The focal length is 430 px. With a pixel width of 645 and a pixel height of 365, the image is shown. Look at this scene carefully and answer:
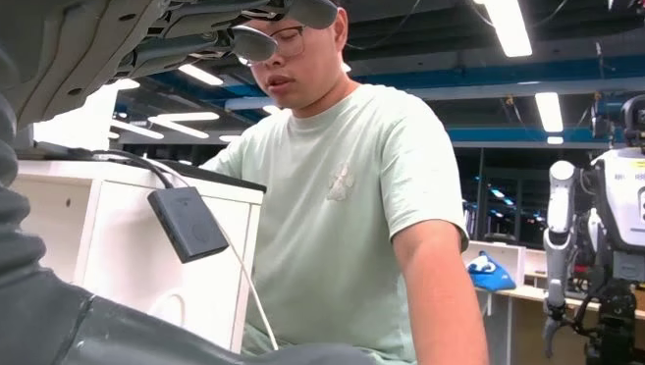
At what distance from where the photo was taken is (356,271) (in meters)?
0.657

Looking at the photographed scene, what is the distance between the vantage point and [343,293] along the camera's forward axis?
660 mm

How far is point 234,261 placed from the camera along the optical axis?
18.68 inches

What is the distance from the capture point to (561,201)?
5.370 feet

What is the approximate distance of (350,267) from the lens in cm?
65.7
